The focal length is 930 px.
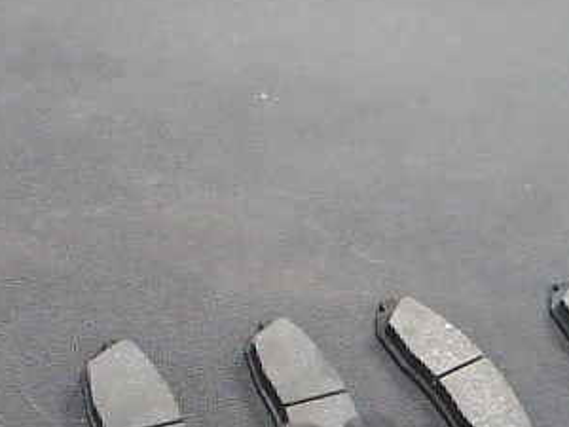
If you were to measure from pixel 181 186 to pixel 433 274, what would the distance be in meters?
0.148

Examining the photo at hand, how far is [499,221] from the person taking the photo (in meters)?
0.557

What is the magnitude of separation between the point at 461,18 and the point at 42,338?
0.459 m

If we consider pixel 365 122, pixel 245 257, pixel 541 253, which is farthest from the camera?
pixel 365 122

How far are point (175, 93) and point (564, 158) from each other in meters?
0.260

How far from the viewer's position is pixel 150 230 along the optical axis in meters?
0.494

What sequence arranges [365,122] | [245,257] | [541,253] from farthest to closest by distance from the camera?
[365,122] → [541,253] → [245,257]

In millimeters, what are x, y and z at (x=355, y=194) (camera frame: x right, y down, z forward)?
(42, -11, 550)

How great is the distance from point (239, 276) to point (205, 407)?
8.5cm

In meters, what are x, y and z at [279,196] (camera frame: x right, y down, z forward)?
(-0.003, -0.010, 0.535)

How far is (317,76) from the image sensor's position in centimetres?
63.9

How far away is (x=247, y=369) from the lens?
436mm

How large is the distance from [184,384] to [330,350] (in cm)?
7.6

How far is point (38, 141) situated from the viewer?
53.1 cm

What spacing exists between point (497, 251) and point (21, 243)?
0.857 feet

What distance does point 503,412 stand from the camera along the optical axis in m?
0.429

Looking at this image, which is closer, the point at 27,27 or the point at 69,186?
the point at 69,186

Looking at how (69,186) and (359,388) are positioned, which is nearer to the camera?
(359,388)

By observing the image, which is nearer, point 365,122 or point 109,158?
point 109,158

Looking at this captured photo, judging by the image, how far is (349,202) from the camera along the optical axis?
542 millimetres

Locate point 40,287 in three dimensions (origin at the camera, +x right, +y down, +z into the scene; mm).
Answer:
(-115, 35, 450)

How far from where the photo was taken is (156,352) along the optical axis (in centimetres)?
43.4

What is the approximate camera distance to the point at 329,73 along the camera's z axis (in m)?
0.647
